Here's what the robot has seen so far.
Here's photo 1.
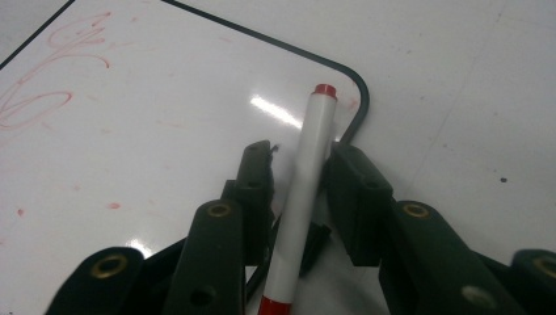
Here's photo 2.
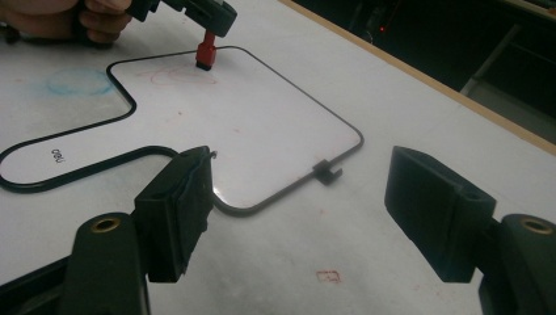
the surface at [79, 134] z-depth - 19.3 cm
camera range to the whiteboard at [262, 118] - 25.4 cm
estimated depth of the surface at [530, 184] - 28.4 cm
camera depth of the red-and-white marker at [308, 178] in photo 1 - 9.1 cm
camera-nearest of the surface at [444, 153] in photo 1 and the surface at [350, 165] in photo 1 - the surface at [350, 165] in photo 1
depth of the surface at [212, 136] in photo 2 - 22.3 cm
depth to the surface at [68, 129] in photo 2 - 20.0 cm
